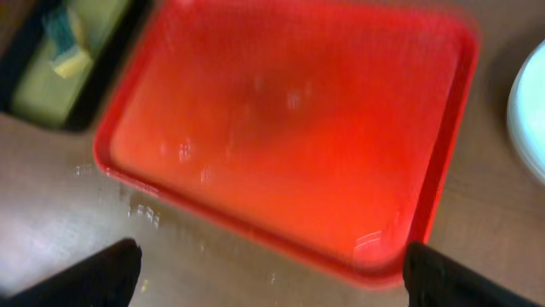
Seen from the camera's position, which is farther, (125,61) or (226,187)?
(125,61)

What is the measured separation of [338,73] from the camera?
0.329 metres

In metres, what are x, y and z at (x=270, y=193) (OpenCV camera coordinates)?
(0.000, 0.045, 0.307)

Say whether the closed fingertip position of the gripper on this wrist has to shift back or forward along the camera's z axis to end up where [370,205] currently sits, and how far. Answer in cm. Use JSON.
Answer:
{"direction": "forward", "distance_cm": 18.4}

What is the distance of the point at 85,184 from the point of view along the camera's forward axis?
37.3cm

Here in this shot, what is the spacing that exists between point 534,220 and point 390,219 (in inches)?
4.71

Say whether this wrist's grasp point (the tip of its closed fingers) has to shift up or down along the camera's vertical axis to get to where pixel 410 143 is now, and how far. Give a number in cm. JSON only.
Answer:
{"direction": "up", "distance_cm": 4.4}

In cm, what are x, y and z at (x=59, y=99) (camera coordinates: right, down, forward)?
(-32.8, -8.3, 42.6)

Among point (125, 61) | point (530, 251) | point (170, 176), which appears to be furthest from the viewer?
point (125, 61)

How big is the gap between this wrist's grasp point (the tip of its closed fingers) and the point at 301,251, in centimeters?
20.2

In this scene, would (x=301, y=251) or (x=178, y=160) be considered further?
(x=178, y=160)

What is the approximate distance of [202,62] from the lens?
1.251ft

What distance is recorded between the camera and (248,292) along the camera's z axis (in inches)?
11.20

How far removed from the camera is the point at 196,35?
398mm

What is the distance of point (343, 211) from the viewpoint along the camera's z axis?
0.284 m

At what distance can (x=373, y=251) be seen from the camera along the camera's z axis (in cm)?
26.7

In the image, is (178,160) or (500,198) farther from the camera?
(178,160)

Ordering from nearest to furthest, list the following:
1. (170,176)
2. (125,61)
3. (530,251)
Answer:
(530,251) < (170,176) < (125,61)

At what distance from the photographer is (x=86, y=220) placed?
35.6 centimetres

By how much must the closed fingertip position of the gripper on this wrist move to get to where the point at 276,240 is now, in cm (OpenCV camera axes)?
(0.7, 5.8, 19.7)

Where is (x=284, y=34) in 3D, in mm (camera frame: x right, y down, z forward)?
(19, -155, 363)

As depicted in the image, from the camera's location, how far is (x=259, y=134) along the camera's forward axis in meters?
0.331

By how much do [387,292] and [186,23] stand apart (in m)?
0.427

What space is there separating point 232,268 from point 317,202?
0.375ft

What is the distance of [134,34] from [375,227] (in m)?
0.425

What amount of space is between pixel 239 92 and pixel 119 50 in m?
0.204

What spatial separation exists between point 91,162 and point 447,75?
459 mm
